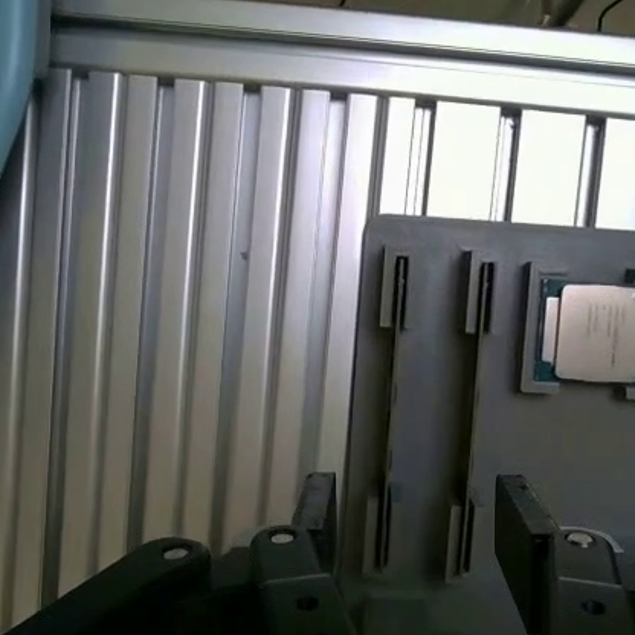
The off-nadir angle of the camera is 6 deg.
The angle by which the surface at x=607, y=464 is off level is 1 deg.
